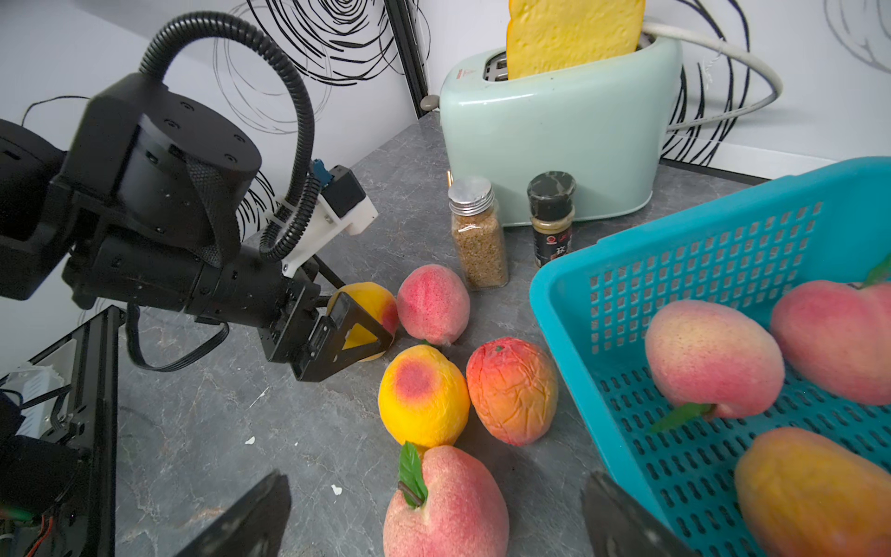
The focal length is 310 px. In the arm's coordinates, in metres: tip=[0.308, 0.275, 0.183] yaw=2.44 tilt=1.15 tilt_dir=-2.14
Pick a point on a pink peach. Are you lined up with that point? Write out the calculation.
Pink peach: pixel (453, 515)
Where the gripper would land, going straight down: (493, 498)
Gap right in the picture: about -0.021 m
Gap up in the picture: about -0.009 m
Picture right, in the arm's axes = (cos(yaw), sin(yaw)) = (cos(2.44), sin(2.44)) = (-0.764, 0.645)
Picture up, in the arm's axes = (-sin(yaw), cos(yaw)) = (-0.645, -0.764)
Move = gap right * picture right + gap up * picture up = -0.021 * (-0.764, 0.645) + (-0.009) * (-0.645, -0.764) = (0.022, -0.007) m
Goal = tip + move = (0.308, 0.275) + (0.022, -0.007) = (0.330, 0.268) m
Distance to move = sqrt(0.022^2 + (-0.007)^2) = 0.023 m
Lined up (within 0.02 m)? 0.023 >= 0.02, so no
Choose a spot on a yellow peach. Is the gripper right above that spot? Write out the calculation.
Yellow peach: pixel (369, 295)
Where the gripper would land, going straight down: (493, 498)
Gap right in the picture: about -0.112 m
Gap up in the picture: about 0.166 m
Picture right, in the arm's axes = (cos(yaw), sin(yaw)) = (cos(2.44), sin(2.44)) = (-0.764, 0.645)
Picture up, in the arm's axes = (-sin(yaw), cos(yaw)) = (-0.645, -0.764)
Move = gap right * picture right + gap up * picture up = -0.112 * (-0.764, 0.645) + 0.166 * (-0.645, -0.764) = (-0.022, -0.199) m
Goal = tip + move = (0.308, 0.275) + (-0.022, -0.199) = (0.286, 0.076) m
Distance to move = sqrt((-0.022)^2 + (-0.199)^2) = 0.200 m
Lined up (within 0.02 m)? 0.200 >= 0.02, so no
